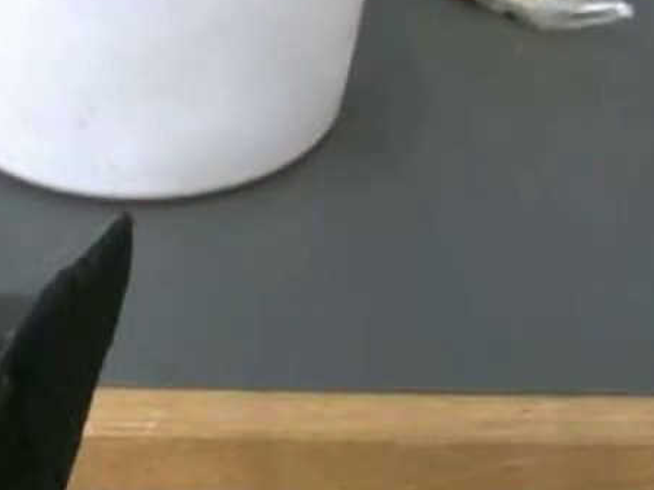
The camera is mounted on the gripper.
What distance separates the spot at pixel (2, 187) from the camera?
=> 0.280 m.
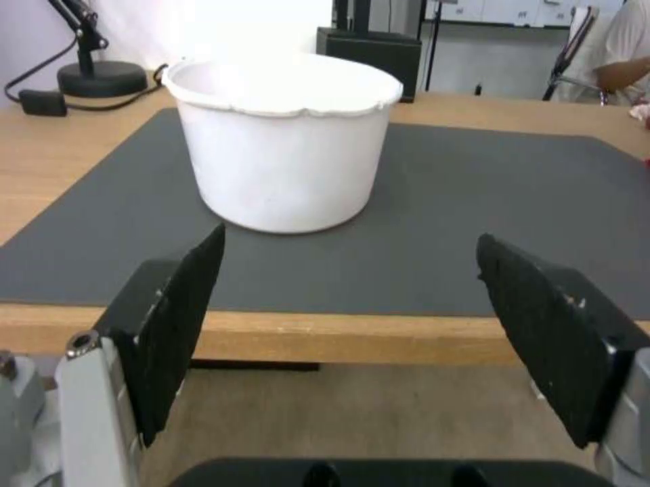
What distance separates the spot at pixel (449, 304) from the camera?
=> 0.249 m.
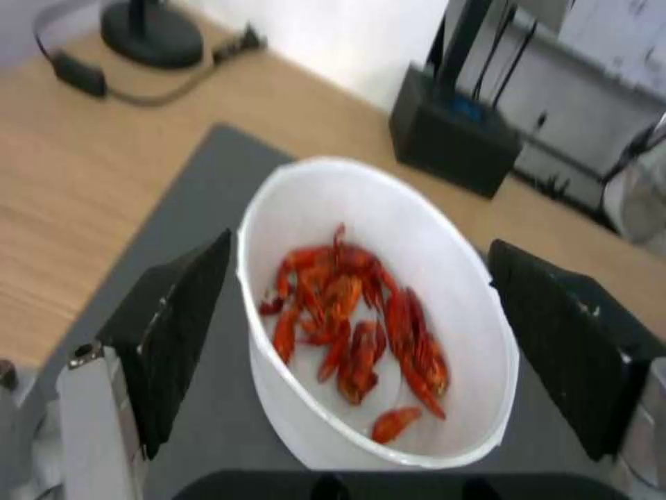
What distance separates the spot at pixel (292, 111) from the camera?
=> 0.586 m.
